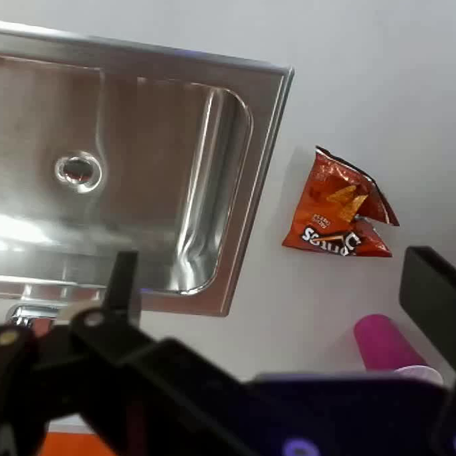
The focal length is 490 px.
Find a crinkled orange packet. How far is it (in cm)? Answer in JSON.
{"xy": [342, 200], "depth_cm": 62.4}
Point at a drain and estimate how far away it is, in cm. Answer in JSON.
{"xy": [77, 166], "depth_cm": 69.5}
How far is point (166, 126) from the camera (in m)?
0.67
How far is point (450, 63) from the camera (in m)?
0.56
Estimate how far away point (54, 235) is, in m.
0.75
